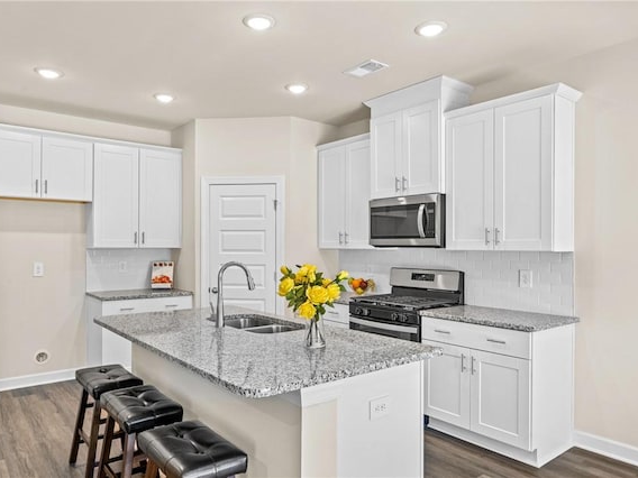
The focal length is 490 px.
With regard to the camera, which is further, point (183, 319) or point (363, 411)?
point (183, 319)

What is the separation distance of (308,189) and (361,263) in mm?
934

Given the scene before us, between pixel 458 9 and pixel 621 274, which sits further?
pixel 621 274

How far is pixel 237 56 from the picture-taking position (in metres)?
3.33

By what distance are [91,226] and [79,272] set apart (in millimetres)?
518

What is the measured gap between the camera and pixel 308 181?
5.02 metres

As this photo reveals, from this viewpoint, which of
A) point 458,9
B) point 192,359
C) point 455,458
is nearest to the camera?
point 192,359

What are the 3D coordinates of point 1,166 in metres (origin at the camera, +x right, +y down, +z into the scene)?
(-2.74, -0.63, 4.14)

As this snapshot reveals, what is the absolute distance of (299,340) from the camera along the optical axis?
242 centimetres

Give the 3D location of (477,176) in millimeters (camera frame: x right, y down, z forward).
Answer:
(1138, -447, 3514)

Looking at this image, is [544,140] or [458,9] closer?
[458,9]

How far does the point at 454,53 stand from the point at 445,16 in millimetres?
567

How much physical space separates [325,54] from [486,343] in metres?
2.20

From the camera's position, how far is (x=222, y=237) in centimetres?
495

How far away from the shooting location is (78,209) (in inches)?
191

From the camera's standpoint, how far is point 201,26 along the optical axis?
287 centimetres

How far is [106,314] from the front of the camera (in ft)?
14.7

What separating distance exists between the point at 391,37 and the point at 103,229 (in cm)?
329

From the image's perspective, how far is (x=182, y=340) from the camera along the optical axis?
244 centimetres

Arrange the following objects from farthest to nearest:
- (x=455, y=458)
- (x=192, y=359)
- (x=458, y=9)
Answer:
1. (x=455, y=458)
2. (x=458, y=9)
3. (x=192, y=359)

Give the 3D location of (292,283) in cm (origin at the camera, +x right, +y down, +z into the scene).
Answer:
(-12, 20, 215)

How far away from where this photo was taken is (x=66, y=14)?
8.84 feet

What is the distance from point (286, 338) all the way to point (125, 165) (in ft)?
10.6
